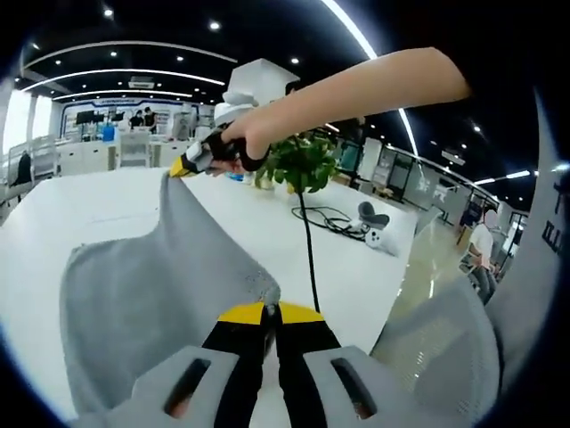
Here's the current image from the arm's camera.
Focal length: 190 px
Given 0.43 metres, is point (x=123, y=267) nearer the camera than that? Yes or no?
yes
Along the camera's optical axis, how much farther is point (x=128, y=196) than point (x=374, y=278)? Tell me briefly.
Point (x=128, y=196) sits 0.082 metres further back.
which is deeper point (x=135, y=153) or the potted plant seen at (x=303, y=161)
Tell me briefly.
Point (x=135, y=153) is more distant.
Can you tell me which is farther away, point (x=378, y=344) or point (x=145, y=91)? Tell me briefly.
The more distant is point (x=145, y=91).
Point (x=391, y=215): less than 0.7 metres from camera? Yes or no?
no
